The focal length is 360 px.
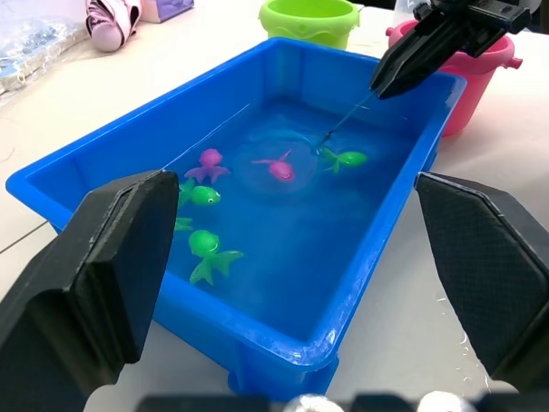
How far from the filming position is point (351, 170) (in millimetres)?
289

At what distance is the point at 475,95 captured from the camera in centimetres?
30.8

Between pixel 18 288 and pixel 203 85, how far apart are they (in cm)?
24.2

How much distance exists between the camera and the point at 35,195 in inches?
7.01

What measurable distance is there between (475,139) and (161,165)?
0.306 m

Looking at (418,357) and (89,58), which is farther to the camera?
(89,58)

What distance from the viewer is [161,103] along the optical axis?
0.244 metres

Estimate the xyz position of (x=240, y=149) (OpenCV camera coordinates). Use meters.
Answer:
(-0.030, -0.050, 0.315)

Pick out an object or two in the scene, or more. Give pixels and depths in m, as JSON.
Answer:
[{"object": "tiny pink plastic fish", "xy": [281, 168], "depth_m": 0.289}, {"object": "tiny green plastic fish", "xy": [343, 156], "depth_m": 0.303}]

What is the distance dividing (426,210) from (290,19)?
0.329 metres

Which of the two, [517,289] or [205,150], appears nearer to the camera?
[517,289]

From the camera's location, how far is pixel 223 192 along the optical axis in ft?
0.886

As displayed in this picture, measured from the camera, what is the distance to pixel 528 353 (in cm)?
6.2

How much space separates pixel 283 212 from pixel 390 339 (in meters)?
0.108

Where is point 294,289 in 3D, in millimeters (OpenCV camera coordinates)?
(12, 49, 210)

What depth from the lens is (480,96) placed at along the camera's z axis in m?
0.320

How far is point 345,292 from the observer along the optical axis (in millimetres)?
139

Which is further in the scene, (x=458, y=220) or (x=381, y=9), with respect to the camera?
(x=381, y=9)
